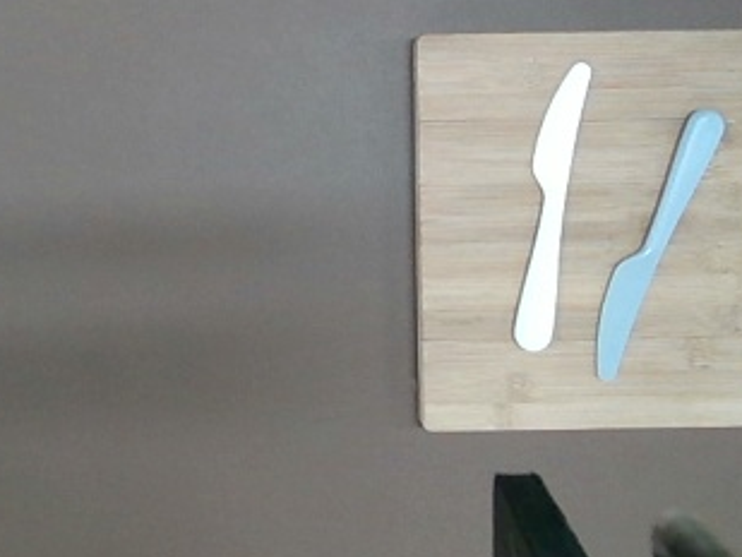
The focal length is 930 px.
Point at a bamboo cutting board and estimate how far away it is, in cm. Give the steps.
Location: (735, 342)
Opposite edges: (686, 33), (692, 424)
Apparent span = sqrt((692 - 686)^2 + (424 - 33)^2) = 391 px
True span ≈ 23.5 cm
Distance = focal length * true span / apparent span = 930 * 23.5 / 391 = 55.9 cm
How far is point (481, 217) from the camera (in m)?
0.556
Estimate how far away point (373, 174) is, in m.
0.570
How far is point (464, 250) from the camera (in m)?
0.556
